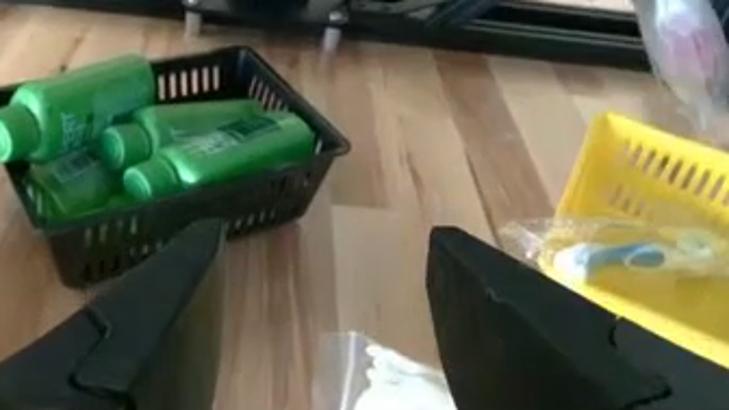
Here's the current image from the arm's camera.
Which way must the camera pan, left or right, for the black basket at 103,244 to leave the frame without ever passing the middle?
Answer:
right
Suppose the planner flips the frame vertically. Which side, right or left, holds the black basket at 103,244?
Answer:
left
